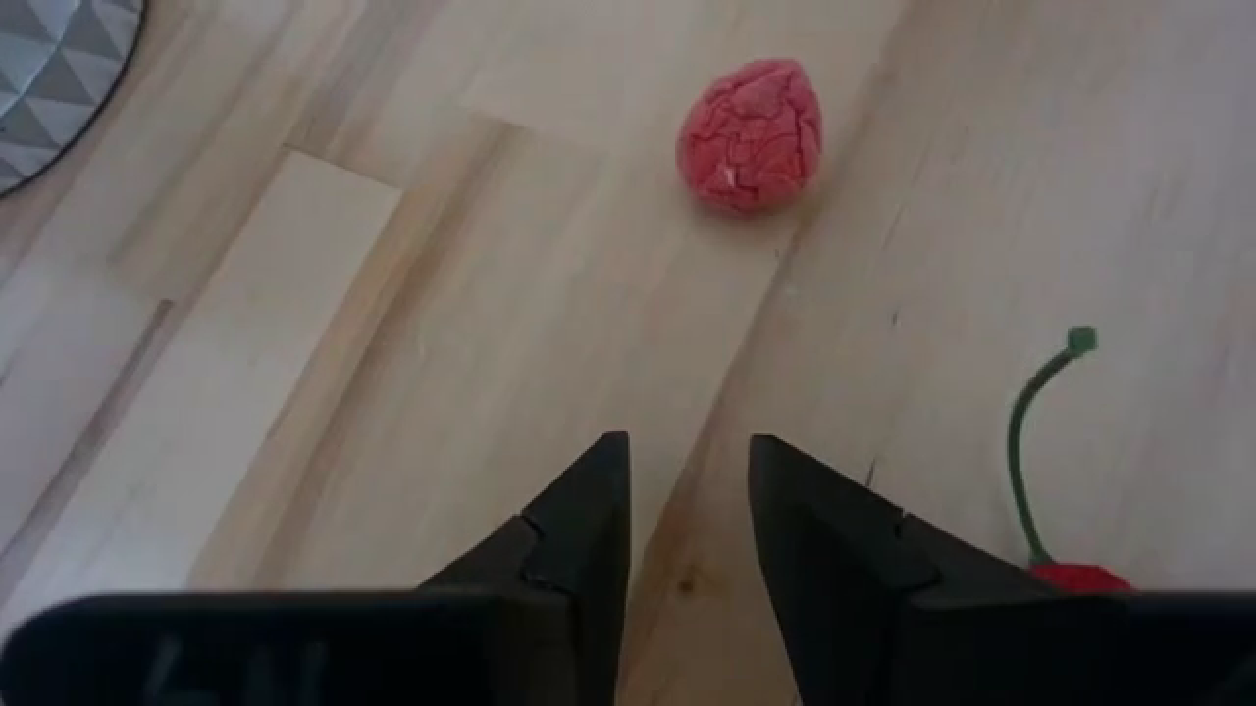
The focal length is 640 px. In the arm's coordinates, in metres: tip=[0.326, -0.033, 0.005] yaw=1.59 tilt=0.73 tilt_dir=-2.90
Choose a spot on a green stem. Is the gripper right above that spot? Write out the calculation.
Green stem: pixel (1017, 457)
Spot straight below the gripper: (700, 484)
Error right in the picture ≈ 0.057 m
Error up in the picture ≈ 0.003 m
Picture right, in the arm's axes = (cos(yaw), sin(yaw)) = (cos(1.59), sin(1.59)) = (-0.019, 1.000)
Picture up, in the arm's axes = (-sin(yaw), cos(yaw)) = (-1.000, -0.019)
Move = error right × picture right + error up × picture up = 0.057 × (-0.019, 1.000) + 0.003 × (-1.000, -0.019) = (-0.004, 0.057) m
Goal = tip + move = (0.326, -0.033) + (-0.004, 0.057) = (0.322, 0.024) m
Distance to move = √((-0.004)² + 0.057²) = 0.057 m
Lined up (within 0.02 m)? 0.057 ≥ 0.02, so no
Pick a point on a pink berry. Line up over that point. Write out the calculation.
Pink berry: pixel (748, 134)
Spot straight below the gripper: (700, 484)
Error right in the picture ≈ 0.014 m
Error up in the picture ≈ 0.063 m
Picture right, in the arm's axes = (cos(yaw), sin(yaw)) = (cos(1.59), sin(1.59)) = (-0.019, 1.000)
Picture up, in the arm's axes = (-sin(yaw), cos(yaw)) = (-1.000, -0.019)
Move = error right × picture right + error up × picture up = 0.014 × (-0.019, 1.000) + 0.063 × (-1.000, -0.019) = (-0.063, 0.013) m
Goal = tip + move = (0.326, -0.033) + (-0.063, 0.013) = (0.263, -0.020) m
Distance to move = √((-0.063)² + 0.013²) = 0.064 m
Already lined up (within 0.02 m)? 0.064 ≥ 0.02, so no
